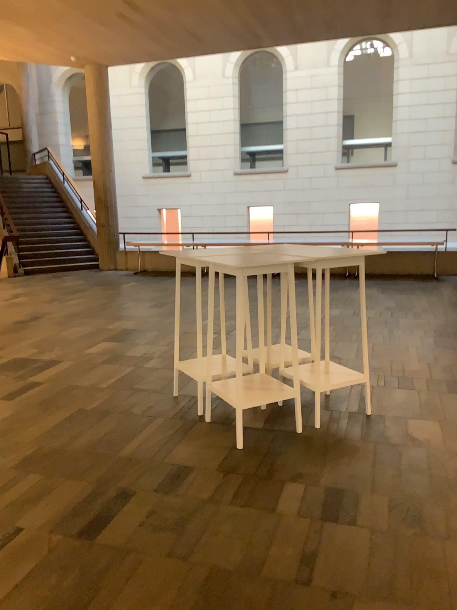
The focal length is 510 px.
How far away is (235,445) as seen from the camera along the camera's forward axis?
3.18 meters

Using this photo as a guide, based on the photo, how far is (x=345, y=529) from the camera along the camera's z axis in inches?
93.3

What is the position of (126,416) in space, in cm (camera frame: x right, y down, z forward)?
(-74, 86, 369)

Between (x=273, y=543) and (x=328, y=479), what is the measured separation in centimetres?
65

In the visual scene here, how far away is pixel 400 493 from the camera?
264 cm

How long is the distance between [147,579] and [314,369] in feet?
6.38

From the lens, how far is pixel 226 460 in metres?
3.08

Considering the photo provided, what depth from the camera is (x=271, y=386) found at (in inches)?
136

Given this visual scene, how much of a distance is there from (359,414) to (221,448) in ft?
3.52

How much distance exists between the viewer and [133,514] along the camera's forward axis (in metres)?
2.51

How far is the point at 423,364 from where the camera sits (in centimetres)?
457

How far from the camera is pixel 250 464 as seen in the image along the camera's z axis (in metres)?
3.01

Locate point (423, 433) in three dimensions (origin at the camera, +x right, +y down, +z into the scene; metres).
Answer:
(1.28, 0.88, 3.30)

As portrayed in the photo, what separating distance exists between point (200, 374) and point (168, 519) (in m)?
1.27

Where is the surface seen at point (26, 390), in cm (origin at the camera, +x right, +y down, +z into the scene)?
(-168, 77, 422)

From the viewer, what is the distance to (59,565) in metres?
2.16

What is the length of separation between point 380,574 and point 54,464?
6.29ft
